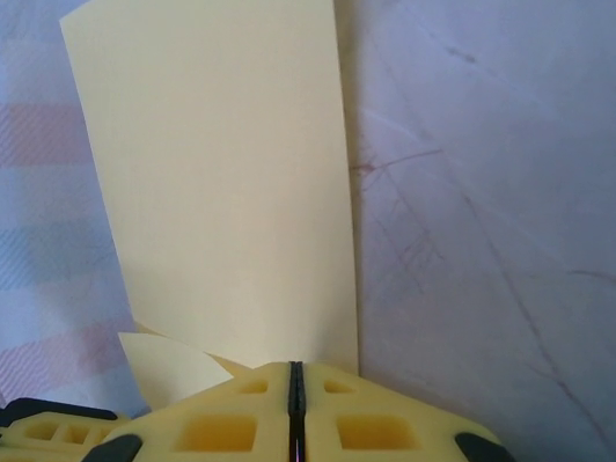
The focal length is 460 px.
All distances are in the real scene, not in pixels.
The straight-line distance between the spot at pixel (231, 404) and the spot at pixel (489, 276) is 4.4 cm.
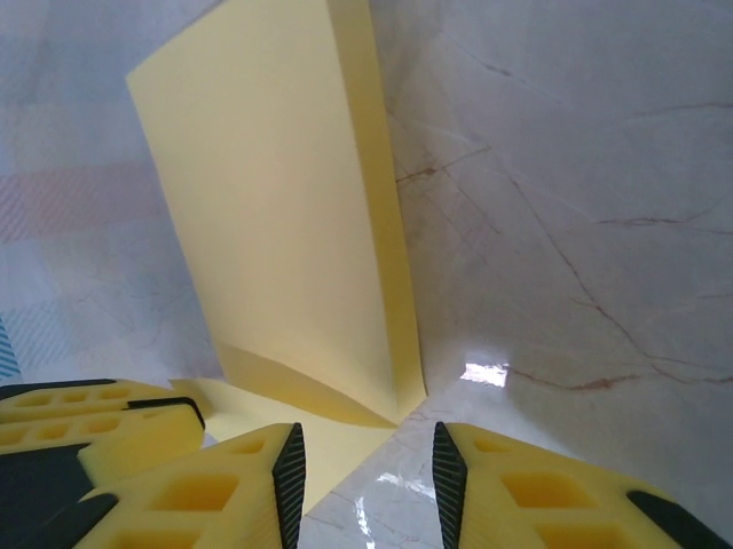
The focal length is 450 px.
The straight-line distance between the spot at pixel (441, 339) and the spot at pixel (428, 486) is 4.7 cm.
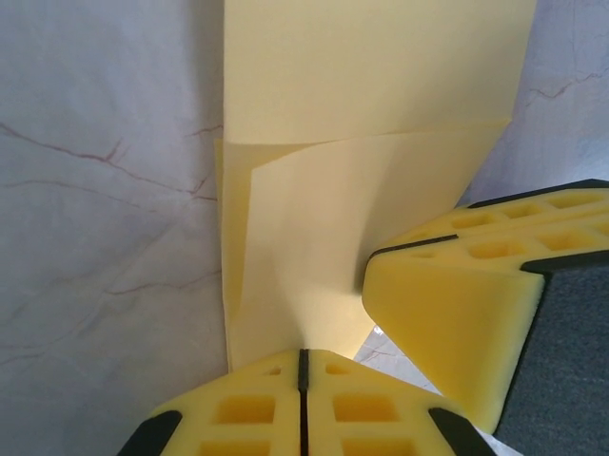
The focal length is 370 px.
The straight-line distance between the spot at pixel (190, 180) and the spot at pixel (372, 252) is 5.1 cm.
